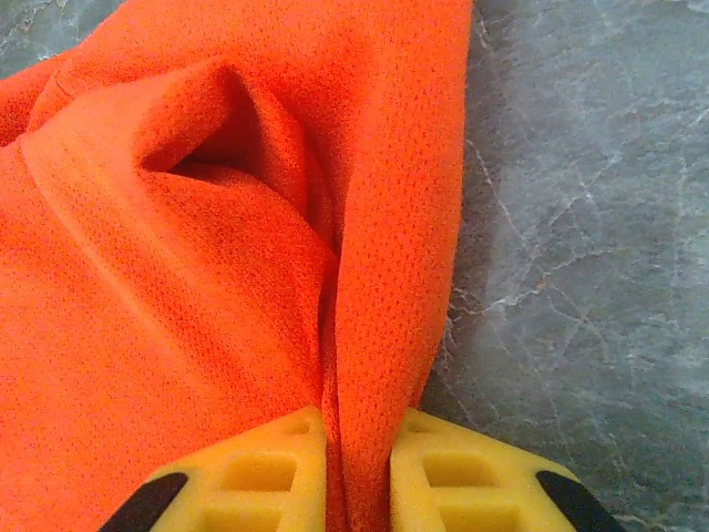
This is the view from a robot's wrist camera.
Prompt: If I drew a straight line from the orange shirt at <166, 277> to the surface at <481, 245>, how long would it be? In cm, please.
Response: 6.7cm

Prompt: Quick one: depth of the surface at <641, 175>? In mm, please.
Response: 77mm

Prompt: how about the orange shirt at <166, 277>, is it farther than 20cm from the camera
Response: no

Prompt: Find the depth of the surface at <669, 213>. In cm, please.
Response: 7.5cm

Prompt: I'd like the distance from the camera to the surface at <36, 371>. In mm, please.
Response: 119mm

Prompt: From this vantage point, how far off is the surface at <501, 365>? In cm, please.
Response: 8.8cm

